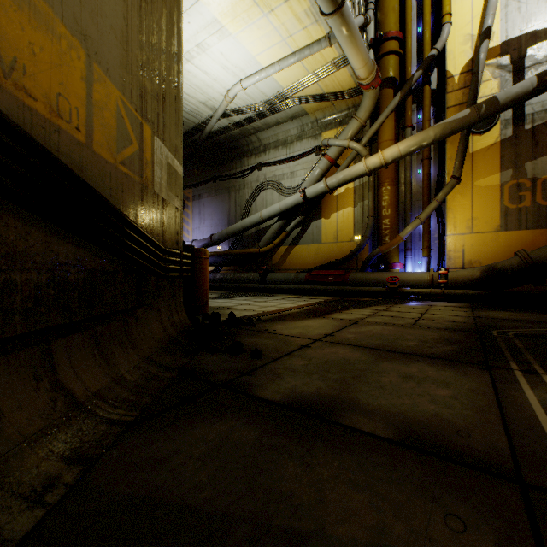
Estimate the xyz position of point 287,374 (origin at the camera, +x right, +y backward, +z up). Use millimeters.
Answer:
(104, -2010, -744)

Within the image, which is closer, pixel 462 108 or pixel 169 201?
pixel 169 201

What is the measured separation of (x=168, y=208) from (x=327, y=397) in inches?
94.9

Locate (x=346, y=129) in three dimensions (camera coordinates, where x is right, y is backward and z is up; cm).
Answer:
(262, -980, 516)

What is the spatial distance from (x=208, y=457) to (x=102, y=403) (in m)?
0.71

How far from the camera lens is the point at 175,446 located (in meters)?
1.18

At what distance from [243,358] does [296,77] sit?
976cm

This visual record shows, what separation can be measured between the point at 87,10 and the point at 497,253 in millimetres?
9999

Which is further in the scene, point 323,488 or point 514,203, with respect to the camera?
point 514,203

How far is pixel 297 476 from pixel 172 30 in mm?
4167

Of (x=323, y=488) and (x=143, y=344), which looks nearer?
(x=323, y=488)

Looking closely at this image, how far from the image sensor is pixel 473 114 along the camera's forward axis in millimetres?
7328

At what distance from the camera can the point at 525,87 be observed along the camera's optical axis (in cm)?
674

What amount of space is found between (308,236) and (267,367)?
31.8 ft

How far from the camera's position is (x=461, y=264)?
27.8ft

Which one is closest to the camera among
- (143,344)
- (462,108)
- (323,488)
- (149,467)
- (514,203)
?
(323,488)

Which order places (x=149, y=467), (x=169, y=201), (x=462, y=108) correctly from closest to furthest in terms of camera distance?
1. (x=149, y=467)
2. (x=169, y=201)
3. (x=462, y=108)

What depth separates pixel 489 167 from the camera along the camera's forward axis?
8094 millimetres

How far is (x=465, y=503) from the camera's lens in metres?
0.88

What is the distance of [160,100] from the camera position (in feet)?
8.86

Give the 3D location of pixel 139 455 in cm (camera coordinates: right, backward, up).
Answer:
(-55, -112, -74)

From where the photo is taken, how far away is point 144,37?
236 cm

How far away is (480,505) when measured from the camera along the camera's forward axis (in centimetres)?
88
